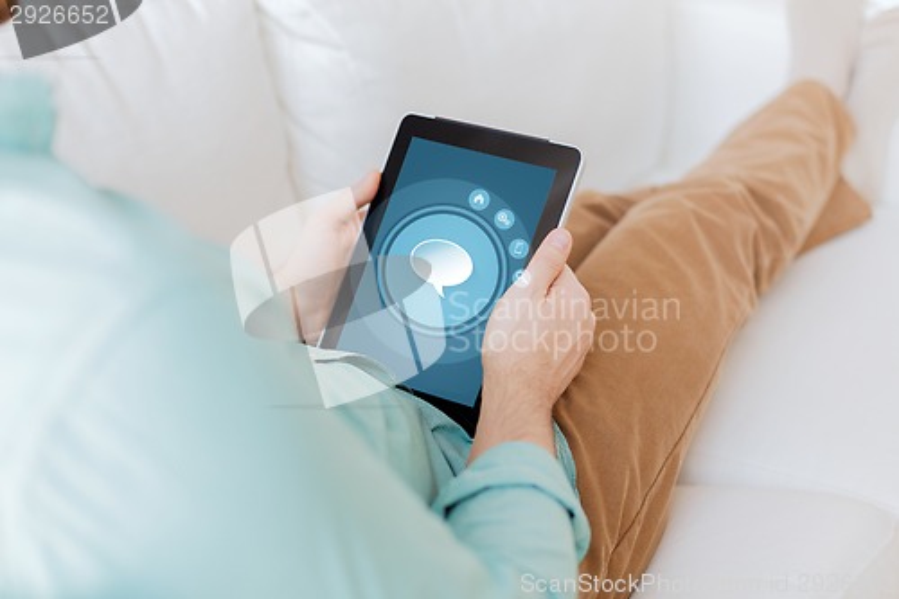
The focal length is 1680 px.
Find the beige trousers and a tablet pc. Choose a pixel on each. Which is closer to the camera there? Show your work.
Beige trousers: pixel (685, 306), depth ≈ 174.1 cm
Tablet pc: pixel (446, 252), depth ≈ 157.9 cm
Depths: 157.9 < 174.1
Closer to the camera: tablet pc
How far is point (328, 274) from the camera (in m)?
1.617
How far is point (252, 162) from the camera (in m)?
1.858
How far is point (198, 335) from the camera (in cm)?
107.8
